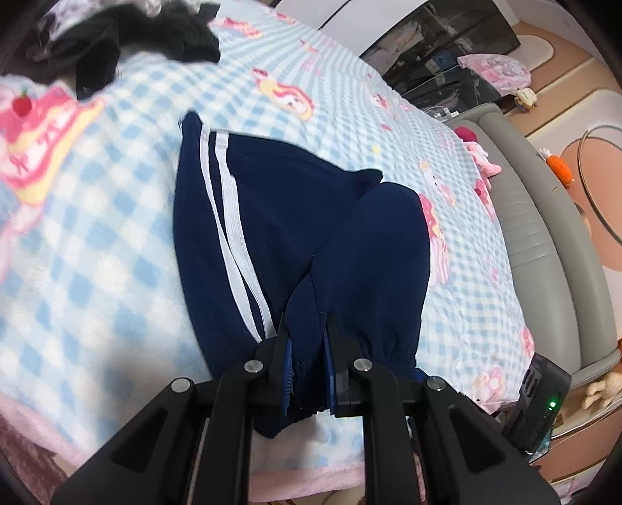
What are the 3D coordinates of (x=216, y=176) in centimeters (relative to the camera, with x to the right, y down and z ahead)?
(-6.1, -5.7, 15.3)

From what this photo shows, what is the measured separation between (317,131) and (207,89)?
0.15 meters

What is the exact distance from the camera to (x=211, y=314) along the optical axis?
4.29 inches

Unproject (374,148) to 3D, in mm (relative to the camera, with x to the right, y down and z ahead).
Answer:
(123, -192, 378)

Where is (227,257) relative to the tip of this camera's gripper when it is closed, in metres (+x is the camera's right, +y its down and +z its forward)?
(-0.043, -0.035, 0.000)

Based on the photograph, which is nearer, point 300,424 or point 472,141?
point 300,424

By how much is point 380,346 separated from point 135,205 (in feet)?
0.56

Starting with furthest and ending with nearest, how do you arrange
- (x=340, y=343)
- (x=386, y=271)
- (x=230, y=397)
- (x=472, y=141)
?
(x=472, y=141) > (x=386, y=271) > (x=340, y=343) > (x=230, y=397)

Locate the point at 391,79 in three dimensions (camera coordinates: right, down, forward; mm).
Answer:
(739, -1510, 1513)

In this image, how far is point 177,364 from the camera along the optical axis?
0.297 feet

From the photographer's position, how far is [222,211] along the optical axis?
0.15 meters

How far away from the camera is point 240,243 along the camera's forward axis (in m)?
0.15

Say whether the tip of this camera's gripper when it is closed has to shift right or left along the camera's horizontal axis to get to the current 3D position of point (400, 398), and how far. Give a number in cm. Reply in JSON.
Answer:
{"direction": "right", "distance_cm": 2.9}

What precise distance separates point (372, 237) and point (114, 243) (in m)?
0.15

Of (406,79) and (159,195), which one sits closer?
(159,195)

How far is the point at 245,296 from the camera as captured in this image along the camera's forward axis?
12.8 cm

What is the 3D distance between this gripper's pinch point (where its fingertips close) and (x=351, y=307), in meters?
0.03

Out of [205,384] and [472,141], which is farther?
[472,141]

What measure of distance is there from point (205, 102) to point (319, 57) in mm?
634

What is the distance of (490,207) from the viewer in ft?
2.20

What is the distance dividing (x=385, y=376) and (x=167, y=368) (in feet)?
0.29

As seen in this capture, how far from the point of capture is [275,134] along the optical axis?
216 millimetres

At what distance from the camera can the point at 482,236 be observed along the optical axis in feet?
1.89

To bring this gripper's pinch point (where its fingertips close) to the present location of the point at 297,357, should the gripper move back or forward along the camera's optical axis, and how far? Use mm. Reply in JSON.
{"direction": "back", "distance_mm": 31}

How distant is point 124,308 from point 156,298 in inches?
0.67

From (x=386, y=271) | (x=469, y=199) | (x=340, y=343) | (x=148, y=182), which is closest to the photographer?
(x=340, y=343)

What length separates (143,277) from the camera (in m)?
0.10
